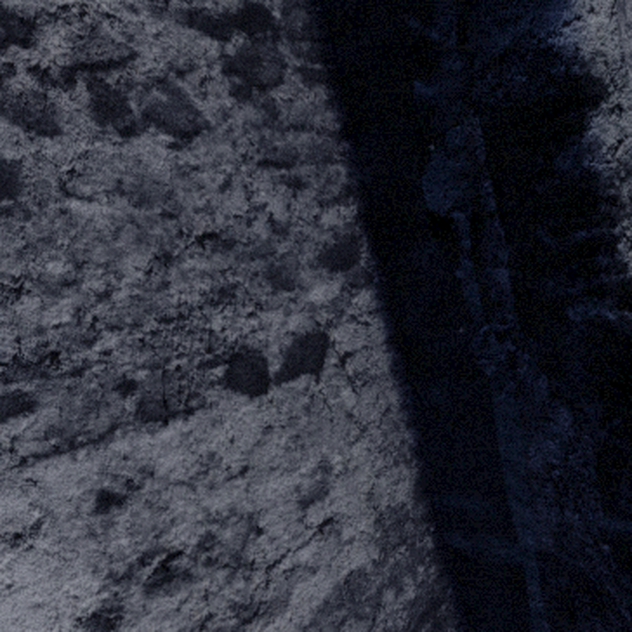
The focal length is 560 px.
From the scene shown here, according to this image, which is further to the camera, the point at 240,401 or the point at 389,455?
the point at 389,455

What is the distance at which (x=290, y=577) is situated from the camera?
188cm

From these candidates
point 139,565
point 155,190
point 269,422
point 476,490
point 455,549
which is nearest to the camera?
point 139,565

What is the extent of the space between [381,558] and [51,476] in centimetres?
126

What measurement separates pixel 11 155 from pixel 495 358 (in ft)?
5.09

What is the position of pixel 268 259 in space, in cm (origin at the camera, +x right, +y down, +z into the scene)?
(-15, -18, 197)

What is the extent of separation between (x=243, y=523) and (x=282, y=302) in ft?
2.50

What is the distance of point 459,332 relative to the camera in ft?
6.67

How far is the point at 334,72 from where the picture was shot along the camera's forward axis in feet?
7.33

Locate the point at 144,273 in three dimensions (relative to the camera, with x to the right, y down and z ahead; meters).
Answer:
(-0.49, -0.11, 1.73)

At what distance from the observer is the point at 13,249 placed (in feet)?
5.06

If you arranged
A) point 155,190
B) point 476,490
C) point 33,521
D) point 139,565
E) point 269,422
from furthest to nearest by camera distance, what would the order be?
point 476,490
point 269,422
point 155,190
point 139,565
point 33,521

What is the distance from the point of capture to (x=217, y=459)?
178 cm

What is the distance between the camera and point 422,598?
2.22m

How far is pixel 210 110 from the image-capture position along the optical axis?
75.4 inches

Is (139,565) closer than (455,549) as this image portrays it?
Yes

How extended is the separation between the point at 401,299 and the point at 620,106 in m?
1.01

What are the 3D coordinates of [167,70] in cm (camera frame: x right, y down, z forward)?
(-43, -72, 185)

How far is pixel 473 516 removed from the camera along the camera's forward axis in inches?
85.9

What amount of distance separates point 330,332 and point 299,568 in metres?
0.87

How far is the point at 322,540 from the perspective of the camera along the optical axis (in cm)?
197

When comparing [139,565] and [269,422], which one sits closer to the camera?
[139,565]

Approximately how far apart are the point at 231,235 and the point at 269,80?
1.87ft
